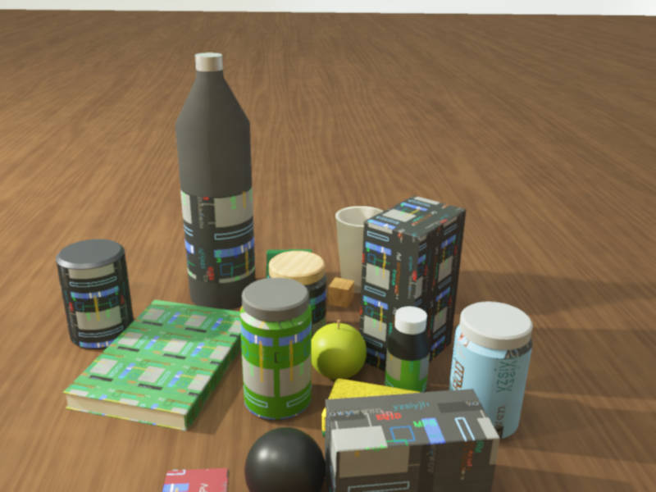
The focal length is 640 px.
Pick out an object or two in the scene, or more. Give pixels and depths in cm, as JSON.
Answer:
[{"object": "bottle", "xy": [216, 189], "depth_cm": 75.2}, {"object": "box", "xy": [410, 443], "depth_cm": 48.8}, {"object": "cube", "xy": [341, 292], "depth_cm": 82.4}]

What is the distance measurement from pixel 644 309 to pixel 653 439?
0.877 ft

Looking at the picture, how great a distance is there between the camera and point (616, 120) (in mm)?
1790

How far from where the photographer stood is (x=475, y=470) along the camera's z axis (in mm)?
507

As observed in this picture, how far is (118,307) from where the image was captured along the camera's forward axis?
72.8cm

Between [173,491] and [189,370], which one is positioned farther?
[189,370]

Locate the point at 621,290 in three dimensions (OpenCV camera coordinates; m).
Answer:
(0.406, 0.062, 0.885)

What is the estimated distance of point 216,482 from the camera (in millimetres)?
555

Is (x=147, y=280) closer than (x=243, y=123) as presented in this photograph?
No

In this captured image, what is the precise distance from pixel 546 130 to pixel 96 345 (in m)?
1.332

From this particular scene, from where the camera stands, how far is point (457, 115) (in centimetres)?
182.4

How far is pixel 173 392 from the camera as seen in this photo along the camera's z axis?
0.636 m

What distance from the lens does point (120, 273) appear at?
28.34 inches

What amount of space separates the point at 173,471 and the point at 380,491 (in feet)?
0.622

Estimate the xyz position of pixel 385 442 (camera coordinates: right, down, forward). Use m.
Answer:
(0.044, 0.150, 0.489)

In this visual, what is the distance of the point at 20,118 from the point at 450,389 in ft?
4.995

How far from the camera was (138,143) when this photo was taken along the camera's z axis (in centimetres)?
151.6

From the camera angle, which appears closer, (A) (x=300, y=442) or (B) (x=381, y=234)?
(A) (x=300, y=442)
